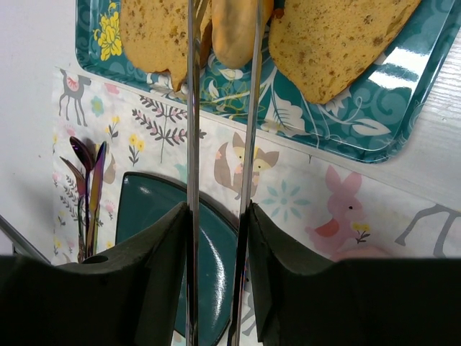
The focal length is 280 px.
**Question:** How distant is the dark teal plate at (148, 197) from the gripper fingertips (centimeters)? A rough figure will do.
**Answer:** 19cm

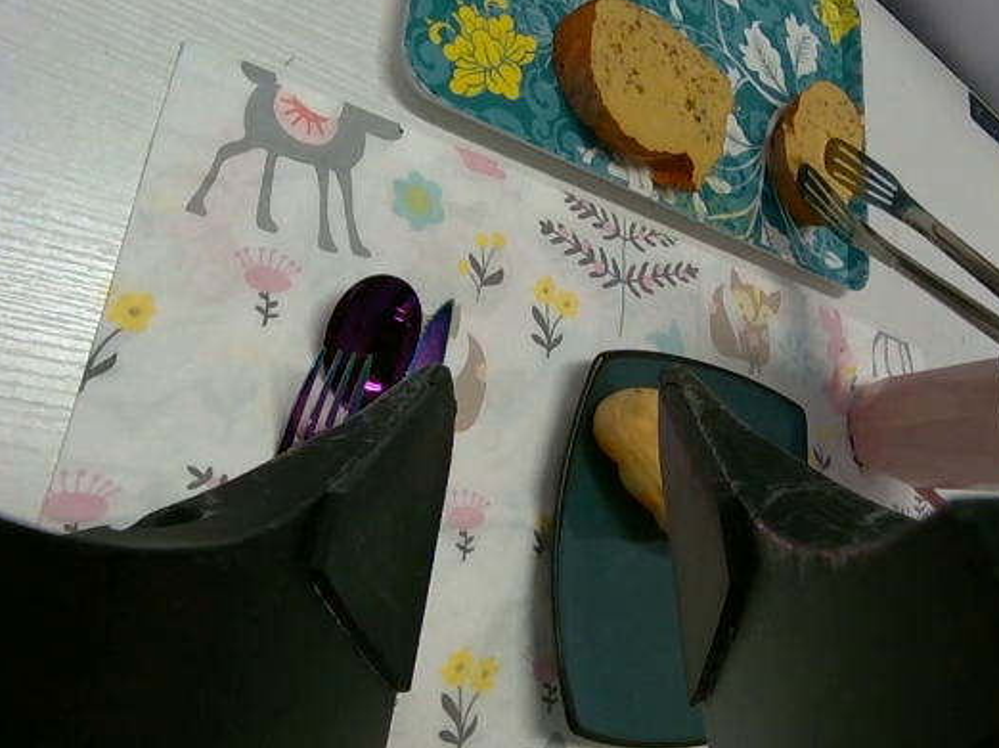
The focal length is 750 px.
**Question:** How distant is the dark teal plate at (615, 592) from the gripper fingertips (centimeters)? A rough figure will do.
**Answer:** 23cm

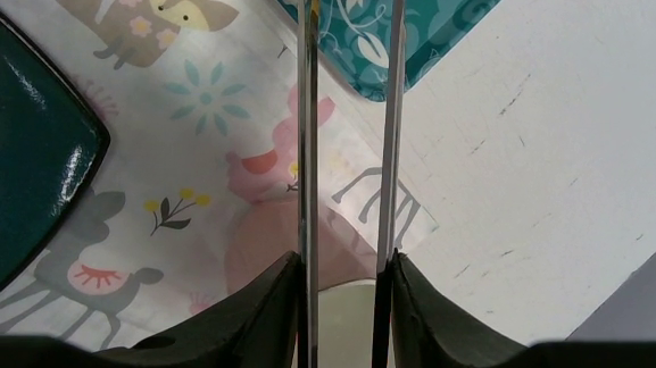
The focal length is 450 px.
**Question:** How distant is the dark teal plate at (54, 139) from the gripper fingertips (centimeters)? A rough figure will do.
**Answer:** 14cm

